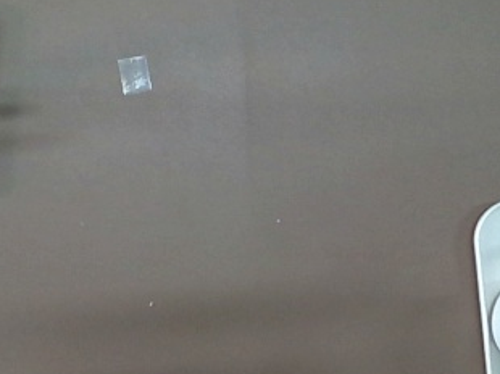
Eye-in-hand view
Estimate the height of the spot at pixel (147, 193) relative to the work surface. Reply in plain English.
Its height is 0.0 centimetres.
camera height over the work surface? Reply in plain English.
The camera is at 53.8 centimetres.
